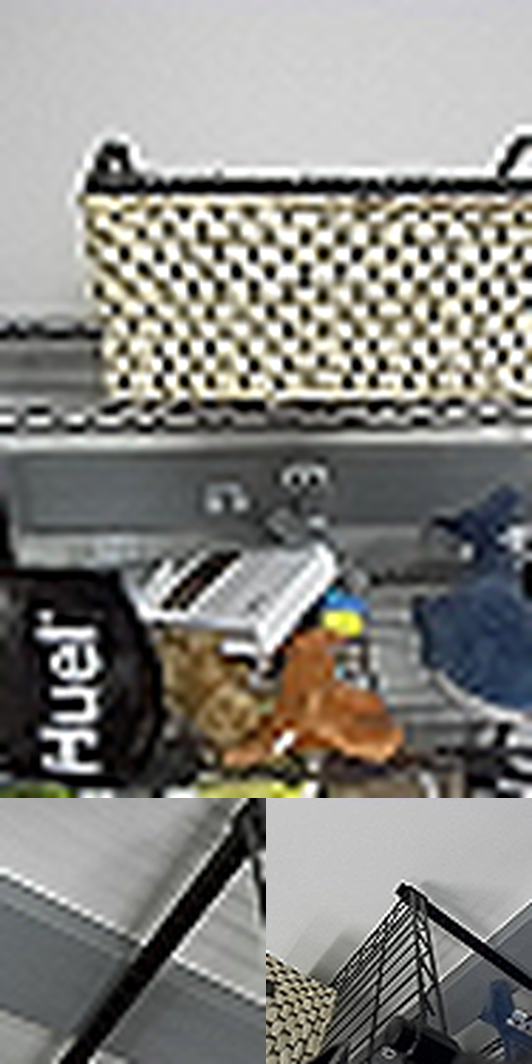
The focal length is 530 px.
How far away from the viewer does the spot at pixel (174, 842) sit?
517 mm.
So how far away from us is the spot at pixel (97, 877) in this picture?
540 mm.
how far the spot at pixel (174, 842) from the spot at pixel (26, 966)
188 mm.
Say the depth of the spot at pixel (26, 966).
556 mm.
